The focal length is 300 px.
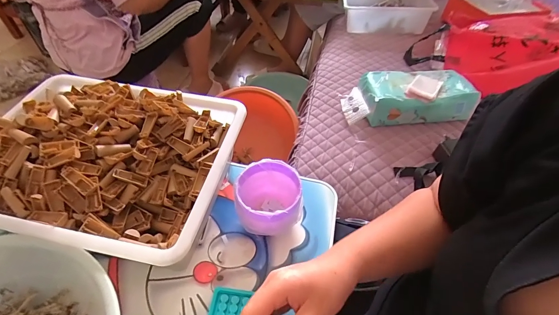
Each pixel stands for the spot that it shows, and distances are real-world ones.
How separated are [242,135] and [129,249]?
0.715 meters

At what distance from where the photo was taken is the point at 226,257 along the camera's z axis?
49.8 cm

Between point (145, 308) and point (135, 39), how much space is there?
1.009 m

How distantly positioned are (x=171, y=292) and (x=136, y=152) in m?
0.224

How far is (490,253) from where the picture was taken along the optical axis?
234mm

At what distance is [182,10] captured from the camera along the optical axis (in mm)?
1129

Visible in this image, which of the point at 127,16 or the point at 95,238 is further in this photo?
the point at 127,16

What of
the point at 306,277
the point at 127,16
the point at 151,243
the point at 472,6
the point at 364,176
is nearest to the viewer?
the point at 306,277

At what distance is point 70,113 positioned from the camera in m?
0.492

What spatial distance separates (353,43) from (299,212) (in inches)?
33.70

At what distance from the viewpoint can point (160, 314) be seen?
0.435 meters

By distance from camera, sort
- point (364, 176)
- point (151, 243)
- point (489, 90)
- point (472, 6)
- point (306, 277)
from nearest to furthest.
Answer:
point (306, 277) → point (151, 243) → point (364, 176) → point (489, 90) → point (472, 6)

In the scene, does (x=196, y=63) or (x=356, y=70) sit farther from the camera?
(x=196, y=63)

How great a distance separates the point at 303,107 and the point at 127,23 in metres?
0.716

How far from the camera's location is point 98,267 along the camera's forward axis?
1.207ft

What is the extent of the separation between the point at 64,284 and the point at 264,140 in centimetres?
73.0

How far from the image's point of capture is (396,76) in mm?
829

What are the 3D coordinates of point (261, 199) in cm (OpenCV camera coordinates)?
(-3.5, 8.0, 57.0)

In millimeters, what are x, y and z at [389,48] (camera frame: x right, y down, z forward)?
(416, -415, 1135)

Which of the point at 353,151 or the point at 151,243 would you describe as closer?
the point at 151,243

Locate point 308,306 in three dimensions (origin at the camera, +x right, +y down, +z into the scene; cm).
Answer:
(2.6, 13.5, 27.0)

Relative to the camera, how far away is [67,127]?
1.523ft

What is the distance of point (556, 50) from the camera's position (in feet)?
2.981
